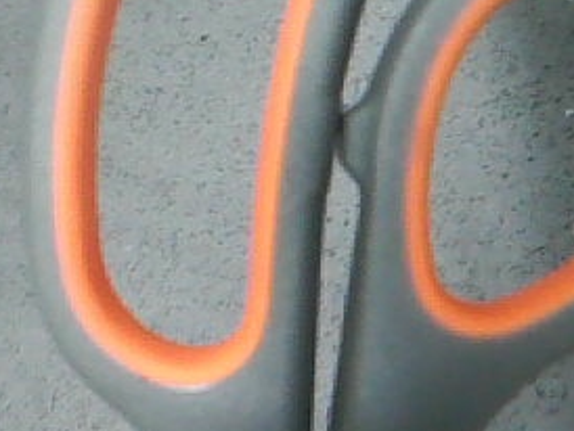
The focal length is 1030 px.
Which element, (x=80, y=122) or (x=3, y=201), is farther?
(x=3, y=201)

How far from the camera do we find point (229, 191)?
1.536 feet

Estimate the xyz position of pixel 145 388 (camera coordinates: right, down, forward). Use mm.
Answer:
(-16, 19, 115)

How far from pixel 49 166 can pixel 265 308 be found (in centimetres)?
2.8

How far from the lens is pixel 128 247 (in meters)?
0.499

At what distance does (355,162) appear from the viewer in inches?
4.45

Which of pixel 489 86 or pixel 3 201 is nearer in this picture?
pixel 489 86

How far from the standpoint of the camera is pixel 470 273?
385mm

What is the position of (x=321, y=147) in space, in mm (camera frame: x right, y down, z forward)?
(4, -7, 111)

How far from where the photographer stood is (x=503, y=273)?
37.7 centimetres

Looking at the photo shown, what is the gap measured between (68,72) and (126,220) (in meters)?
0.397

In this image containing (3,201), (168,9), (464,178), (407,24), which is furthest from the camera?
(3,201)

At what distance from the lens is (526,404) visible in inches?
14.17

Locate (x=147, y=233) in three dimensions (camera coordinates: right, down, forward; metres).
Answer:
(-0.066, 0.009, 0.494)

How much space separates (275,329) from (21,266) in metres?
0.450

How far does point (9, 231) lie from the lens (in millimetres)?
555

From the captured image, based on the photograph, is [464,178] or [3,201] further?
[3,201]

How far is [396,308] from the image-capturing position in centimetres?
11.3

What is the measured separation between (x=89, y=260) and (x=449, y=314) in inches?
1.59

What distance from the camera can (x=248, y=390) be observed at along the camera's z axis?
4.49 inches

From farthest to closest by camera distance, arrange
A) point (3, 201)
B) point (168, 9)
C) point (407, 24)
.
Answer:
point (3, 201), point (168, 9), point (407, 24)
